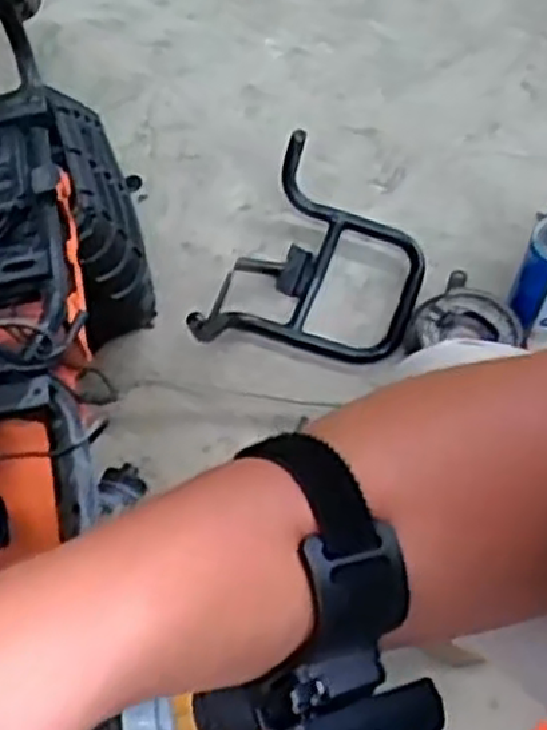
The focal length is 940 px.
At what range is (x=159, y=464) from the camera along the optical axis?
100.2 centimetres

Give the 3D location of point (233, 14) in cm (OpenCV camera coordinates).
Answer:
(-5.2, -45.8, 118.7)

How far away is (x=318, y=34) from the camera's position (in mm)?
1181

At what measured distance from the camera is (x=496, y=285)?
1.076m

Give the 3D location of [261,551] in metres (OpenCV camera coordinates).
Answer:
(-0.004, 0.055, 0.285)

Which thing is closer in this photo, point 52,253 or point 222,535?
point 222,535

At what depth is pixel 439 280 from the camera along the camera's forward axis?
1.059 meters

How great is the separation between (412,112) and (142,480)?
546 millimetres

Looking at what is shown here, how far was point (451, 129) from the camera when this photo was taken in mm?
1128

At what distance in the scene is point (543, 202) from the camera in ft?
3.580

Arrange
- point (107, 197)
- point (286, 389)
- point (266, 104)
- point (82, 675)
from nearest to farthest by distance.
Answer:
point (82, 675) < point (107, 197) < point (286, 389) < point (266, 104)

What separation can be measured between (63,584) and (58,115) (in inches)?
29.12

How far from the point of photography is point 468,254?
41.68 inches

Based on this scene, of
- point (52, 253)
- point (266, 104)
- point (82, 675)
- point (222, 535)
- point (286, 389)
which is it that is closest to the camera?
point (82, 675)

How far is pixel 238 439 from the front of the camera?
103.0cm

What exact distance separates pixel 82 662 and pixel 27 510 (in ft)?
1.795

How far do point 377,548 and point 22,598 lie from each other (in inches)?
4.36

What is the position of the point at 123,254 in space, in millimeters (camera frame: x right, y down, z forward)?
(-154, -114, 946)

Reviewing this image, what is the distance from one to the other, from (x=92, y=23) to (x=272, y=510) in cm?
103.8

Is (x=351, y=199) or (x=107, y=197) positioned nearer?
(x=107, y=197)

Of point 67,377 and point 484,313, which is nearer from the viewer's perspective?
point 67,377

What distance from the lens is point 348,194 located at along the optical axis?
1.101 metres

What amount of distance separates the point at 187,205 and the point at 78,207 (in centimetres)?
26.9
